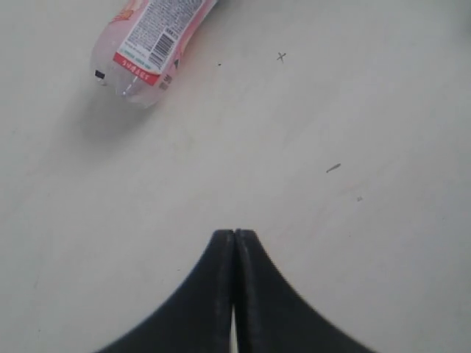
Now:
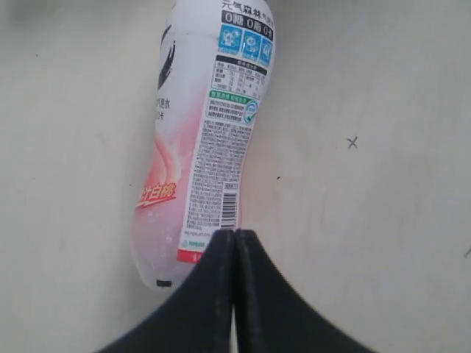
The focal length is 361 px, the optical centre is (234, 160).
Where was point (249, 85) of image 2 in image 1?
out of view
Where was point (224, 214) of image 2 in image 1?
[157, 47]
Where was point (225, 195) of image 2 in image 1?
[163, 35]
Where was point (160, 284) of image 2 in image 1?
[97, 75]
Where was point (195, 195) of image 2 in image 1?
[142, 23]
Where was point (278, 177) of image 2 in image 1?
[219, 64]
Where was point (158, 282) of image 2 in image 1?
[96, 72]
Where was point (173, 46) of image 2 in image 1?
out of view
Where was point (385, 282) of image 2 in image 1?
[261, 167]
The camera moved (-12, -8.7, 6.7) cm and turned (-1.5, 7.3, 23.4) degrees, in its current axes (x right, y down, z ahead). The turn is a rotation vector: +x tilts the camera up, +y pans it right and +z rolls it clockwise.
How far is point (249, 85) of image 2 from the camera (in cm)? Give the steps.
Same point in image 1: out of view, so can't triangulate
Depth by eye ≈ 19.7 cm
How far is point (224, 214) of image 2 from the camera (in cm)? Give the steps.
Same point in image 1: (157, 47)
Lens distortion: small
Corrected for the turn = (157, 47) rotated by (1.5, -7.3, -23.4) degrees = (64, 83)
Disparity in x = 64 - 224 = -160 px
Pixels from centre = 64 - 234 = -170 px
Depth = (focal length · move right - pixels from centre · move ahead) / disparity = (361 · (-12) - (-170) · 6.7) / (-160) = (-4332 - (-1139)) / (-160) = -3193 / (-160) = 20.0 cm
